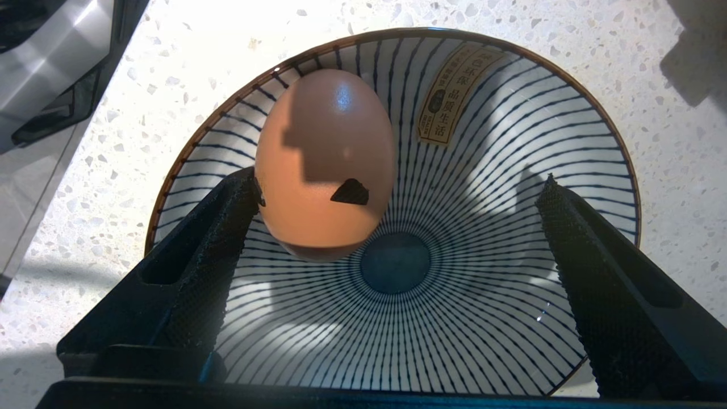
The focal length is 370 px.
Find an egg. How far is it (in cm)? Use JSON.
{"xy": [324, 165], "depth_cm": 9.5}
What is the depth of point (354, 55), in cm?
11.5
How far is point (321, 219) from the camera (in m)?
0.10
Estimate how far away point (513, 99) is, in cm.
13.4
